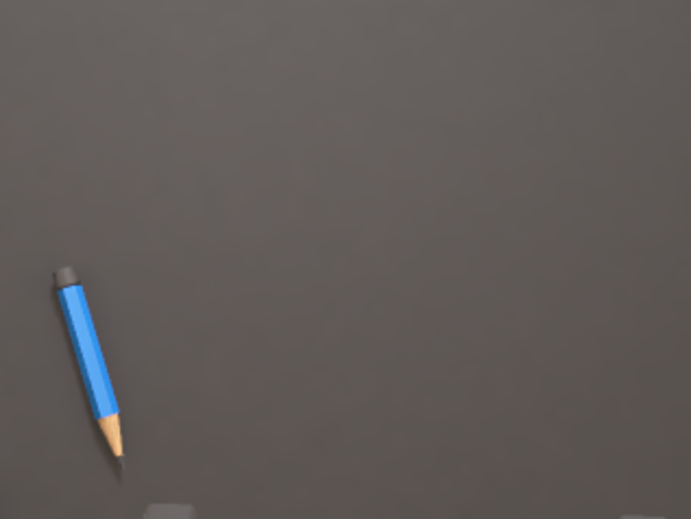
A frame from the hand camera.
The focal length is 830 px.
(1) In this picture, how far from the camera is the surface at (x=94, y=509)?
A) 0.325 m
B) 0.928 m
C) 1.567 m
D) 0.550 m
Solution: A
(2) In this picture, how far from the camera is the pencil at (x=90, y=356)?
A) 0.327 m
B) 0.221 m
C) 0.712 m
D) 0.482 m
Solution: A
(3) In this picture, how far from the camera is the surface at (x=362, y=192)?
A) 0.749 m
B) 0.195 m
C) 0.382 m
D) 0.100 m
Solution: C
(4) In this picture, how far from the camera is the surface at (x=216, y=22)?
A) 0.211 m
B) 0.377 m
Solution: B
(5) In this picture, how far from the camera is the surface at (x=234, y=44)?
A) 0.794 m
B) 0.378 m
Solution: B
